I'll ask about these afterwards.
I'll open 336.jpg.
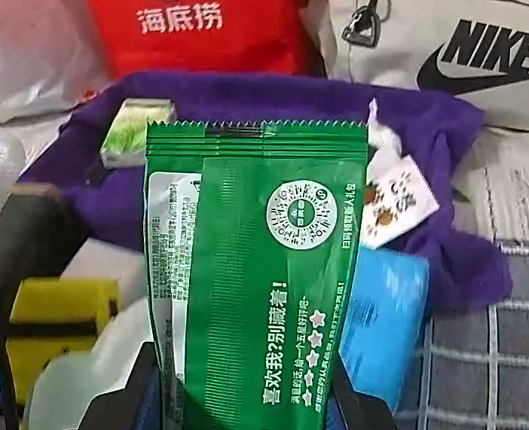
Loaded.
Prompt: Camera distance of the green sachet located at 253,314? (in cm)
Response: 10.0

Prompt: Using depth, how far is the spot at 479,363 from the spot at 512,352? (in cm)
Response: 2.4

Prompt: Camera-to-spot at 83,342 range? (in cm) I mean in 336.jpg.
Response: 23.2

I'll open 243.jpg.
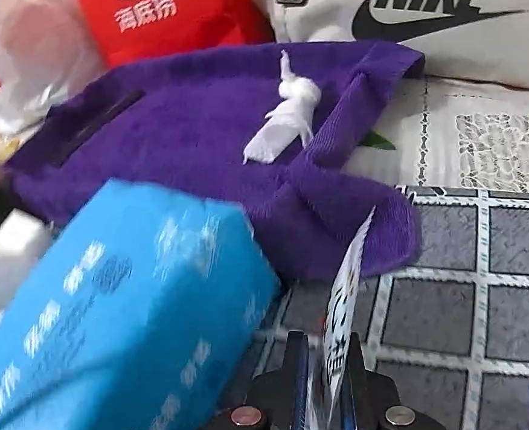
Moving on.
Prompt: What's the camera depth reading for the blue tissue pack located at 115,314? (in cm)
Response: 10.9

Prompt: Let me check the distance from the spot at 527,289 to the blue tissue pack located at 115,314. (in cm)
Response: 15.9

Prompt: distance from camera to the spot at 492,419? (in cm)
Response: 10.1

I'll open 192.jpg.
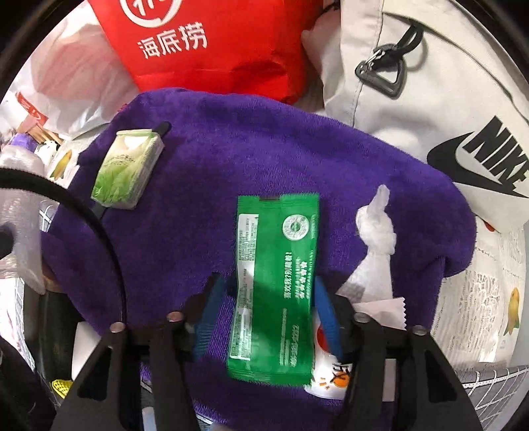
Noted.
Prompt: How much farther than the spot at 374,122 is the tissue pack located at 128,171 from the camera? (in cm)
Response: 2.1

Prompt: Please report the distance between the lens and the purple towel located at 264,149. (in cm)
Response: 15.9

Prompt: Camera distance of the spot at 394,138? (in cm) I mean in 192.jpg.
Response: 11.9

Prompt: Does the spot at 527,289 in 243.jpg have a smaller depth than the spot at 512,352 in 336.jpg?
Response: Yes.

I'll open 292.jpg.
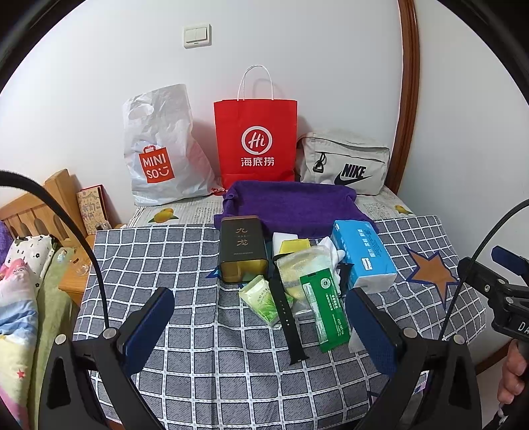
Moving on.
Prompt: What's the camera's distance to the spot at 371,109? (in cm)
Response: 64.9

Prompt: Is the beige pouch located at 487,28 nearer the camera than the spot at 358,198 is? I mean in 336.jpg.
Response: No.

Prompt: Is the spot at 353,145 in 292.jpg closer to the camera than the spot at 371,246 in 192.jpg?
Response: No.

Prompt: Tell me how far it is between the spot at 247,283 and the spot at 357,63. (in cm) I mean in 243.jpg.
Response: 19.9

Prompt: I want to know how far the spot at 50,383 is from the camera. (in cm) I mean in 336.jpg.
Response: 19.6

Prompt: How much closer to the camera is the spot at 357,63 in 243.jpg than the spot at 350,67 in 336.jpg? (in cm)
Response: 15.4

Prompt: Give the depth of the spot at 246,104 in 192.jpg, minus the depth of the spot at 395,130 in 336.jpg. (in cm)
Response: -24.4

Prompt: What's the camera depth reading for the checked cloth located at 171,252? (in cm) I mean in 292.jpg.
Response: 39.6

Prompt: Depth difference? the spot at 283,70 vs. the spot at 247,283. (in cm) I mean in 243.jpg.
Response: 12.2

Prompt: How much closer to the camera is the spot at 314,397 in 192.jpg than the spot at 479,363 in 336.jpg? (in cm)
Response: 14.1

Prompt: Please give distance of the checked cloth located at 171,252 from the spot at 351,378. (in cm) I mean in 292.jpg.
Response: 40.6

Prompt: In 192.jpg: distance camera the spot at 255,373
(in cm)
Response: 10.5

